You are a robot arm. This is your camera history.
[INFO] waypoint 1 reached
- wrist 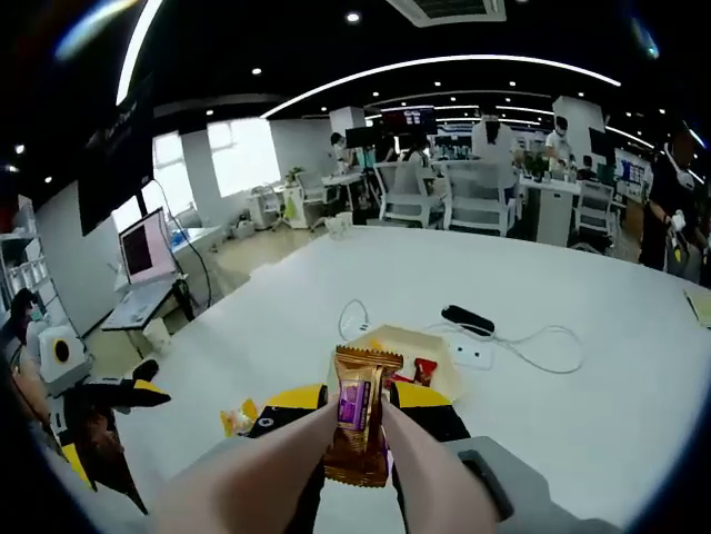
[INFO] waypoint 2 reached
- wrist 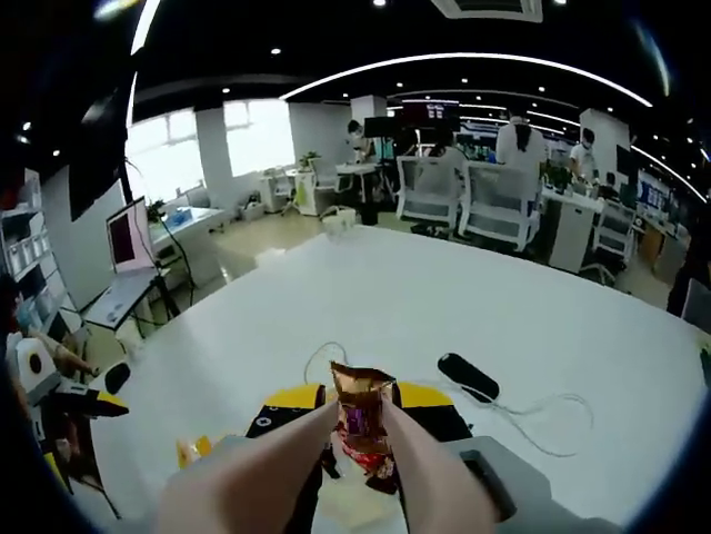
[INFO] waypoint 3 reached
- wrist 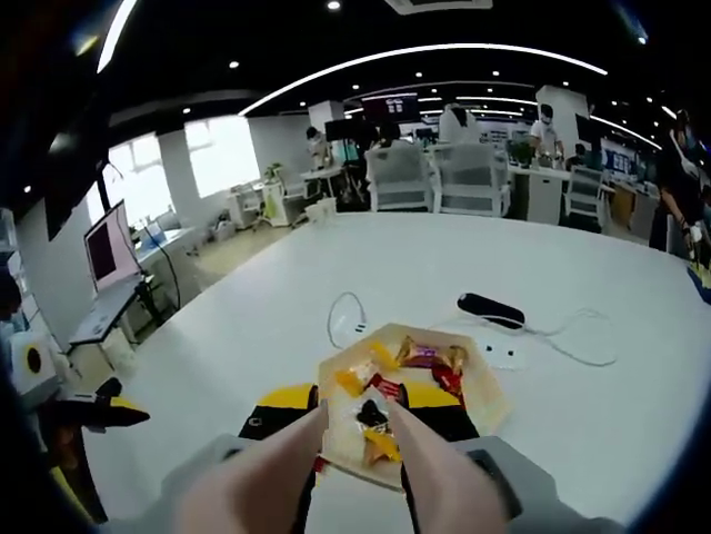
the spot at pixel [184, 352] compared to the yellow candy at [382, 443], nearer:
the yellow candy at [382, 443]
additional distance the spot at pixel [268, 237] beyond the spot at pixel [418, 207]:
160.8cm
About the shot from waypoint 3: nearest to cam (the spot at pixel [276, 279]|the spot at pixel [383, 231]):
the spot at pixel [276, 279]
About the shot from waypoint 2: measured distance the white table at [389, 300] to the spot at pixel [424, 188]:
147.3cm
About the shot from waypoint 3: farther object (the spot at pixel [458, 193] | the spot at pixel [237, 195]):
the spot at pixel [237, 195]
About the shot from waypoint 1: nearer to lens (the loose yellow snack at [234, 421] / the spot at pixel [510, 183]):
the loose yellow snack at [234, 421]
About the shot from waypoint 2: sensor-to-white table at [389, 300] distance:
52.9cm
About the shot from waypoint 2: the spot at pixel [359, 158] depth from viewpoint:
429.3cm
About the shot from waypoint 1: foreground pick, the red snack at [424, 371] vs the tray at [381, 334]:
the red snack
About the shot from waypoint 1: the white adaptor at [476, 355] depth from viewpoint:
35.6cm
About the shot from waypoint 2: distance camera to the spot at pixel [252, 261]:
257.2cm
